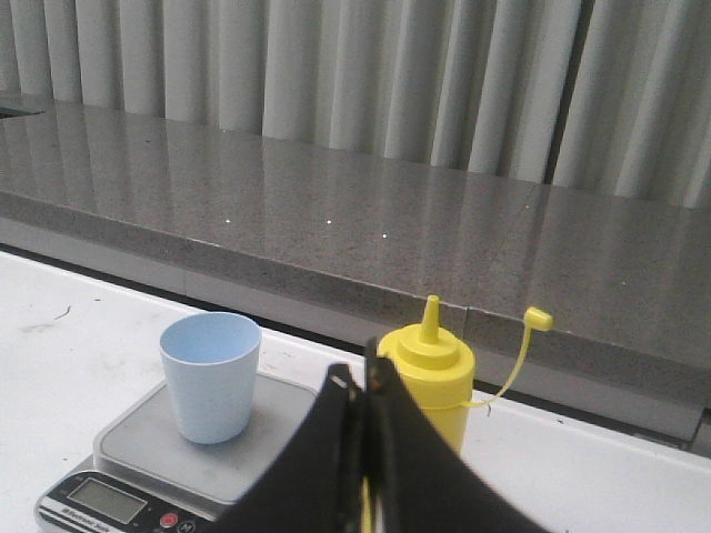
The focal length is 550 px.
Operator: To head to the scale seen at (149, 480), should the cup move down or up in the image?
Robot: down
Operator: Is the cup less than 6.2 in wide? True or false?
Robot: true
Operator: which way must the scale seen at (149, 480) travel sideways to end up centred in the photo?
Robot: right
